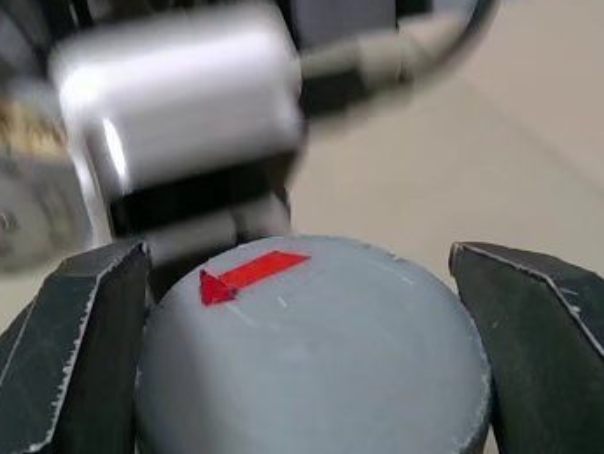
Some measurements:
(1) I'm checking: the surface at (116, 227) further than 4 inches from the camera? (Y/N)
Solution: Y
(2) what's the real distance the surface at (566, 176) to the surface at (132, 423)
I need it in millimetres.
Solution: 414
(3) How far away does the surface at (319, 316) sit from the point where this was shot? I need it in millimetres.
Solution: 95
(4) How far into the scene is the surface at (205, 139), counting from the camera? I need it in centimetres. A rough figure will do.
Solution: 13
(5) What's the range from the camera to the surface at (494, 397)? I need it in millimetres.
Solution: 90
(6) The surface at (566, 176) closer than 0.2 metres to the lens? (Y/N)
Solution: N
